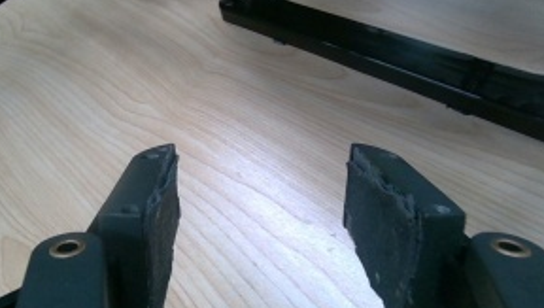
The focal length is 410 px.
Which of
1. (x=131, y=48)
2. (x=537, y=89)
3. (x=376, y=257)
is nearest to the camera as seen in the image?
(x=376, y=257)

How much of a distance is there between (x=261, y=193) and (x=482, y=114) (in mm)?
122

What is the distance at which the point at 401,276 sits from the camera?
0.270ft

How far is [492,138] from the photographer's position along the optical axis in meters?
0.22

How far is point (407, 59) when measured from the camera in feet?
0.81

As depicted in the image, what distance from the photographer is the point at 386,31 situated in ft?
0.86

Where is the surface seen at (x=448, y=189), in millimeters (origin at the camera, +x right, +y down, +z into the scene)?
(84, 17, 207)

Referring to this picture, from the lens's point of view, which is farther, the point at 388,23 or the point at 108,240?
the point at 388,23

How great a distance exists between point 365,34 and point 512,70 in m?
0.08

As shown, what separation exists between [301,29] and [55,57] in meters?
0.23

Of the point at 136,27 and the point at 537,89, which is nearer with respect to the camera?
the point at 537,89

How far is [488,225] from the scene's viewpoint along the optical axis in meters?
0.19

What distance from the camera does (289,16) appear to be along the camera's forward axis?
0.961ft

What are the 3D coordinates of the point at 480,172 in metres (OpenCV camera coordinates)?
(0.100, 0.009, 0.209)

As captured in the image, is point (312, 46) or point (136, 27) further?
point (136, 27)

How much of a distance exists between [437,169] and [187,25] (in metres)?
0.23

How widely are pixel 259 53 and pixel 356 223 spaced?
8.35 inches

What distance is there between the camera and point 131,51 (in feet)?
1.10

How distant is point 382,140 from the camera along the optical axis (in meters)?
0.23

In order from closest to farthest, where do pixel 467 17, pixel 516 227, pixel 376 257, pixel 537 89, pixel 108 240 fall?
1. pixel 108 240
2. pixel 376 257
3. pixel 516 227
4. pixel 537 89
5. pixel 467 17

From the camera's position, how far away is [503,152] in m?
0.21

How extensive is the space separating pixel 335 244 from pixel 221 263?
0.188 ft

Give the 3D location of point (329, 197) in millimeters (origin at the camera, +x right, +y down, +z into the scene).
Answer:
(29, 23, 217)
